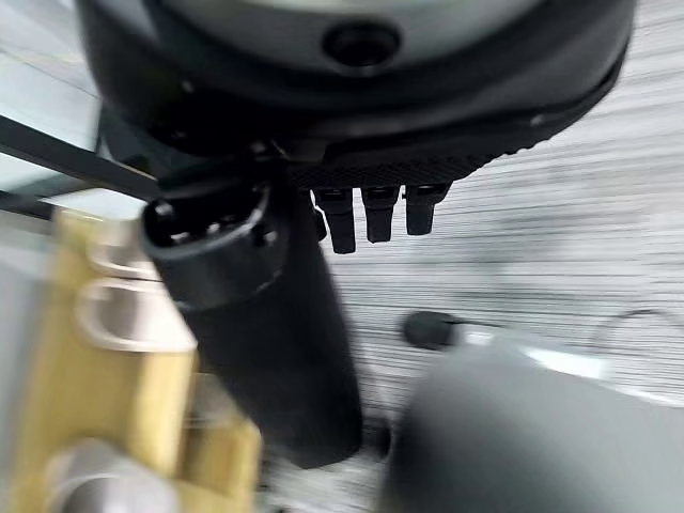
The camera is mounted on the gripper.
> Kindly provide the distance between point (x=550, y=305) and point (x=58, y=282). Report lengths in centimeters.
Roughly 80.0 cm.
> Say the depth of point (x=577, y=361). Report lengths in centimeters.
Somewhere near 23.8 cm.
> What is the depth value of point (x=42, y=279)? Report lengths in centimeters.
It's roughly 51.8 cm from the lens.
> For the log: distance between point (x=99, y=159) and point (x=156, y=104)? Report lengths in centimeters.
About 43.2 cm apart.
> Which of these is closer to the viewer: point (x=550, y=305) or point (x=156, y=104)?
Point (x=156, y=104) is closer to the camera.
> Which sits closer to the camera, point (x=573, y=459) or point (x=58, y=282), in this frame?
That's point (x=573, y=459).
